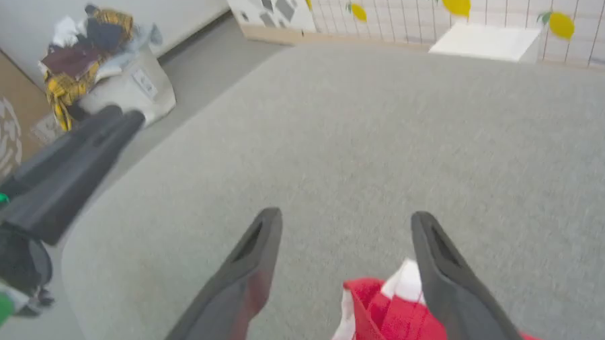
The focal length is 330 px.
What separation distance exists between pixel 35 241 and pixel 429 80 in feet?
1.250

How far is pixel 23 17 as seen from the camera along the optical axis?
1.445m

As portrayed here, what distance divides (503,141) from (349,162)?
0.459 ft

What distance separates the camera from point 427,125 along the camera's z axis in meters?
0.327

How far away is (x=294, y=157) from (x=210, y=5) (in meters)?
1.859

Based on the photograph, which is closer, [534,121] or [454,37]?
[534,121]

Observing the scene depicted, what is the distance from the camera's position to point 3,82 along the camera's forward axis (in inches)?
50.53

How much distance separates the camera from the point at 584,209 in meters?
0.211

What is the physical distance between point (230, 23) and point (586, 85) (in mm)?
1946

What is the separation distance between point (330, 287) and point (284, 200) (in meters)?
0.107

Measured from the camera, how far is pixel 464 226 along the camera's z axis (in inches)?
9.32

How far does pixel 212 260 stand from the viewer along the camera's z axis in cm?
32.0

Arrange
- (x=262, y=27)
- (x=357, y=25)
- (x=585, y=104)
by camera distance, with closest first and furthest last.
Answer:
(x=585, y=104) → (x=357, y=25) → (x=262, y=27)

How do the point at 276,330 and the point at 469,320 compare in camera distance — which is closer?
the point at 469,320

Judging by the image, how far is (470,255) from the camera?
0.724 feet

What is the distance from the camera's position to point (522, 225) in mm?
221

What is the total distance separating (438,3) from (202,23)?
144.2 cm

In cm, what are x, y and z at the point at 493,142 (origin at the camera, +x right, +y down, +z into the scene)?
(17.0, -2.5, 28.2)

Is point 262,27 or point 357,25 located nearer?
point 357,25

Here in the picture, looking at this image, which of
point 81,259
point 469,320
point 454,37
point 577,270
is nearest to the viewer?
point 469,320

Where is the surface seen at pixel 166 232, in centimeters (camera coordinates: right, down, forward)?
(-14.7, 6.9, 37.5)

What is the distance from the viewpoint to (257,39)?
162.3 cm

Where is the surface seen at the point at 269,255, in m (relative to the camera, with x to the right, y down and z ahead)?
(-0.009, 0.024, 0.095)
